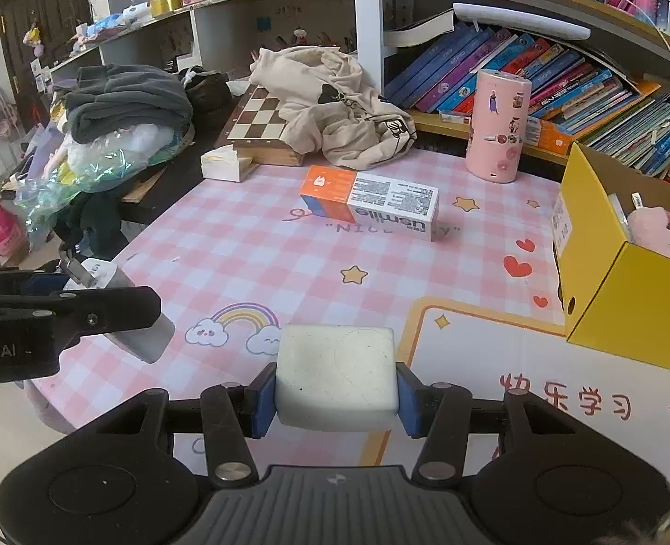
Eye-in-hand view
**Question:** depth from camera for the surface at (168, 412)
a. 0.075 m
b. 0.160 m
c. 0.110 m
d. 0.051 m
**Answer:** a

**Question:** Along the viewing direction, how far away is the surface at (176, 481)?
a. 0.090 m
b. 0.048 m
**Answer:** b

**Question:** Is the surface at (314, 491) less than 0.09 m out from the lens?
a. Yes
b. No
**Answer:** a

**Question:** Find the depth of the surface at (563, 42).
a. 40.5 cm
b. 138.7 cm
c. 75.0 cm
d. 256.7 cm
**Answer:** a

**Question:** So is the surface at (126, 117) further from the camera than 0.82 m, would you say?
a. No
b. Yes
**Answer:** a

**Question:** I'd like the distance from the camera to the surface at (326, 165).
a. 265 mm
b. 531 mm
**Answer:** b

